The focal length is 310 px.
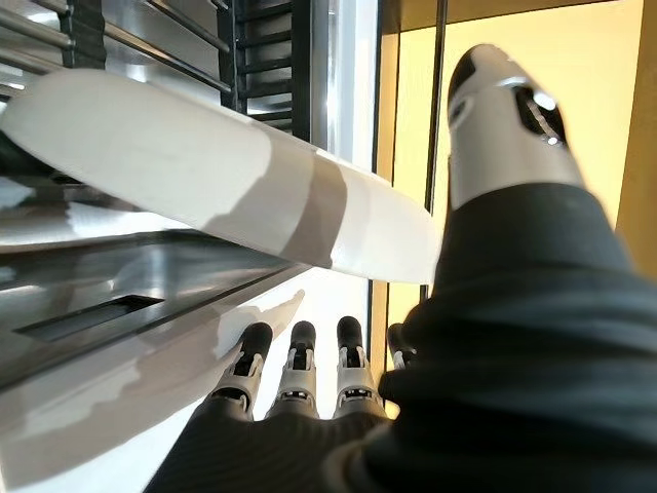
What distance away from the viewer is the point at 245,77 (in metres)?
0.265

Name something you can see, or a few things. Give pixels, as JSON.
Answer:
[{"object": "plate", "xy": [206, 175]}]
